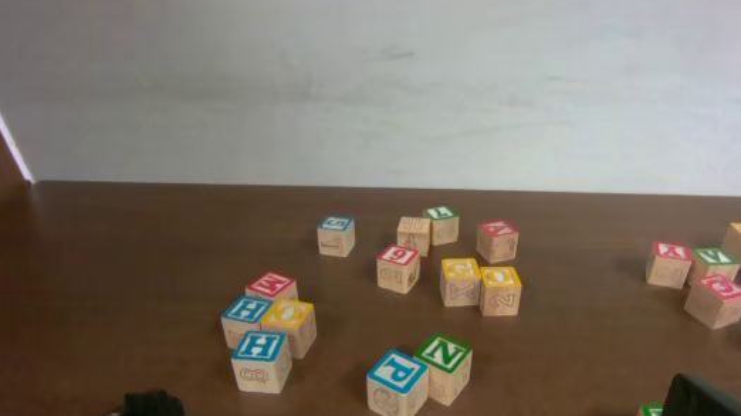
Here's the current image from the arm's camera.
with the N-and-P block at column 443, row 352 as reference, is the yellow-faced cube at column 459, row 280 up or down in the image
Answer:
Up.
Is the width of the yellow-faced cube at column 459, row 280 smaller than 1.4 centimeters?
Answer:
No.
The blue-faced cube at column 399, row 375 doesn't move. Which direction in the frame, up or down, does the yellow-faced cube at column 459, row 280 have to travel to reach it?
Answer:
Down.
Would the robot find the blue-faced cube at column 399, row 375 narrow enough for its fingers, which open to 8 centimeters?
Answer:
Yes.
